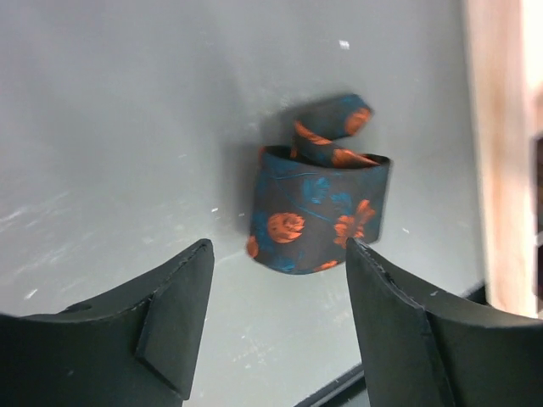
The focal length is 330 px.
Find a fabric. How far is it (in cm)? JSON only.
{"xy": [321, 191], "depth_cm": 19.9}
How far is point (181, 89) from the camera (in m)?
0.214
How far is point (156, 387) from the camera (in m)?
0.084
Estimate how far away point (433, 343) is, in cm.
6.3
